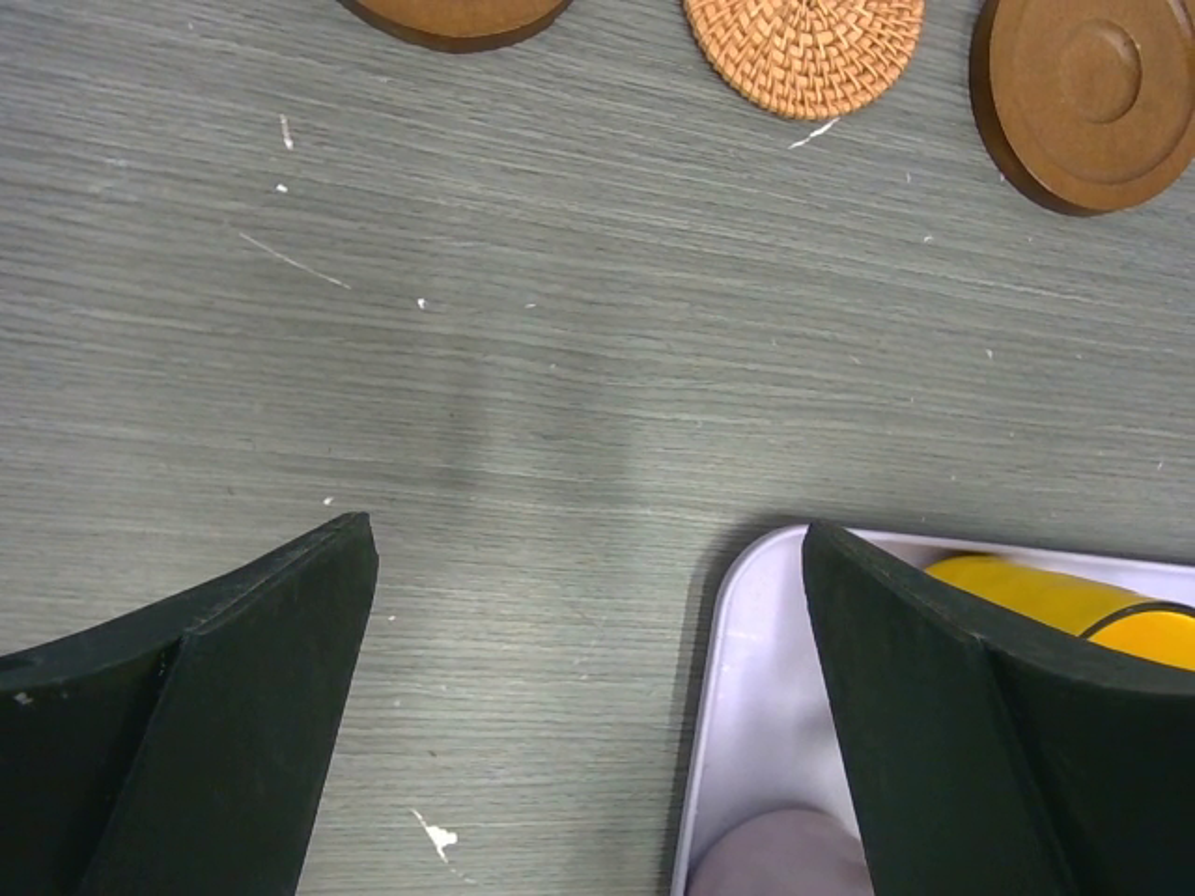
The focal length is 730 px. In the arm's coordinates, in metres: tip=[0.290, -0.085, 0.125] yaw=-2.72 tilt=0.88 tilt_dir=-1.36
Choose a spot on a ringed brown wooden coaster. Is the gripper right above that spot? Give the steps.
Ringed brown wooden coaster: at (1080, 84)
Going straight down, the gripper lands at: (514, 491)
Error right in the picture ≈ 0.222 m
Error up in the picture ≈ 0.161 m
Picture right, in the arm's axes = (cos(yaw), sin(yaw)) = (cos(-2.72), sin(-2.72)) = (-0.912, -0.409)
Picture up, in the arm's axes = (-sin(yaw), cos(yaw)) = (0.409, -0.912)
Move = error right · picture right + error up · picture up = 0.222 · (-0.912, -0.409) + 0.161 · (0.409, -0.912) = (-0.137, -0.238) m
Goal = tip + move = (0.290, -0.085) + (-0.137, -0.238) = (0.153, -0.323) m
Length of the move = √((-0.137)² + (-0.238)²) = 0.275 m
Lined up (within 0.02 m)? 0.275 ≥ 0.02, so no
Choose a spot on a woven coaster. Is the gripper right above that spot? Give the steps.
Woven coaster: at (803, 56)
Going straight down, the gripper lands at: (514, 491)
Error right in the picture ≈ 0.102 m
Error up in the picture ≈ 0.157 m
Picture right, in the arm's axes = (cos(yaw), sin(yaw)) = (cos(-2.72), sin(-2.72)) = (-0.912, -0.409)
Picture up, in the arm's axes = (-sin(yaw), cos(yaw)) = (0.409, -0.912)
Move = error right · picture right + error up · picture up = 0.102 · (-0.912, -0.409) + 0.157 · (0.409, -0.912) = (-0.029, -0.185) m
Goal = tip + move = (0.290, -0.085) + (-0.029, -0.185) = (0.261, -0.270) m
Length of the move = √((-0.029)² + (-0.185)²) = 0.187 m
Lined up (within 0.02 m)? 0.187 ≥ 0.02, so no
